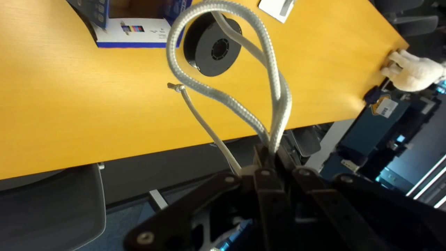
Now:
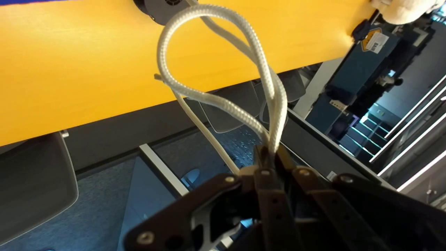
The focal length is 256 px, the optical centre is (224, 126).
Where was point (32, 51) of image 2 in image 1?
[95, 89]
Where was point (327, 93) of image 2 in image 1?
[338, 153]
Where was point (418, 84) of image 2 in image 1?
[429, 151]
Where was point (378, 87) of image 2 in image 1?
[389, 151]
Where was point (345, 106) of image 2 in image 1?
[357, 166]
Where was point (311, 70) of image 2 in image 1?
[322, 130]
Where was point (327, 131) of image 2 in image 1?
hidden
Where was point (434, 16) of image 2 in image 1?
[438, 88]
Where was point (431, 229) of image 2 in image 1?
on the gripper
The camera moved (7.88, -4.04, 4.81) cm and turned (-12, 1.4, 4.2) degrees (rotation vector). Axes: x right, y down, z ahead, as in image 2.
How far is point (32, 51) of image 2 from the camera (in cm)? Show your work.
Same point in image 1: (95, 89)
Lens distortion: small
Without the rotation = (95, 89) rotated by (12, -1.4, -4.2) degrees = (76, 42)
Disparity in x = 76 − 32 = 44 px
Pixels from centre = 76 − 224 = -148 px
Depth = (focal length × move right − pixels from centre × move ahead) ÷ disparity = (256 × 7.88 − (-148) × 4.81) ÷ 44 = (2017.28 − (-711.88)) ÷ 44 = 2729.16 ÷ 44 = 62.0 cm
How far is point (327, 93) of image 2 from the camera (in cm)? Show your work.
Same point in image 1: (338, 153)
Lens distortion: small
Without the rotation = (338, 153) rotated by (12, -1.4, -4.2) degrees = (331, 91)
Disparity in x = 331 − 327 = 4 px, too small to triangulate
Estimated depth ≈ 433.8 cm
